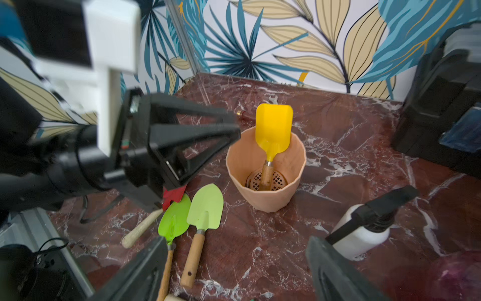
Someone meant to say 'the right one' of the lime-green plastic-headed spade at (174, 225) and the yellow spade at (273, 115), as the camera sees them, but said 'the left one' by mistake. Which did they intend, the lime-green plastic-headed spade at (174, 225) or the yellow spade at (273, 115)?
A. the lime-green plastic-headed spade
B. the yellow spade

B

Turn the image a quarter turn anticlockwise: which of the lime-green plastic-headed spade at (174, 225) or the yellow spade at (273, 115) is then nearer the left-hand edge?
A. the lime-green plastic-headed spade
B. the yellow spade

B

If I drag the lime-green plastic-headed spade at (174, 225) straight away from the yellow spade at (273, 115), which way does it move in the image, left or right?
A. right
B. left

B

